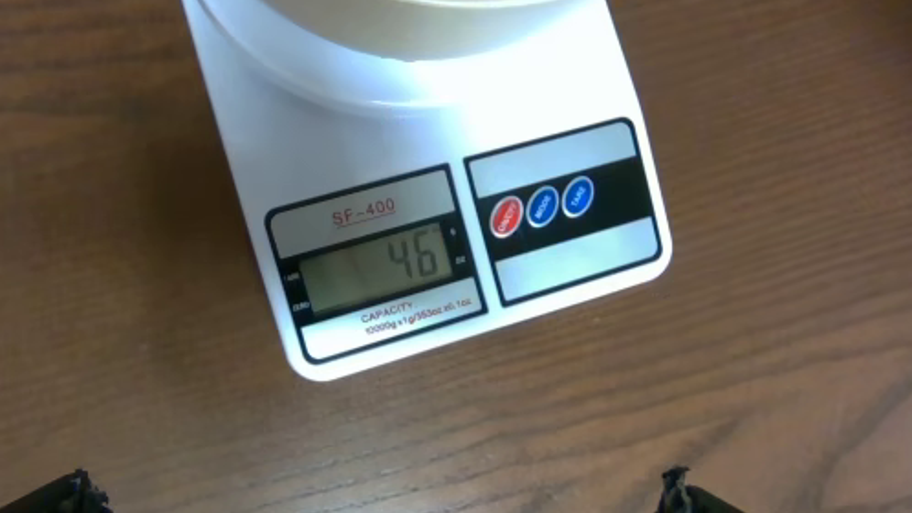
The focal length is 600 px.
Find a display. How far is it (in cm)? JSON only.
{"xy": [400, 262], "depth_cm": 20.9}
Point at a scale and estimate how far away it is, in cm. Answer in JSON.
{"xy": [447, 178], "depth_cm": 21.0}
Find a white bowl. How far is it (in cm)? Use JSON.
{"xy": [390, 22], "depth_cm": 14.1}
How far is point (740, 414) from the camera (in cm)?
23.8
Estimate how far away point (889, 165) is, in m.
0.26
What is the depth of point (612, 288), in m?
0.22
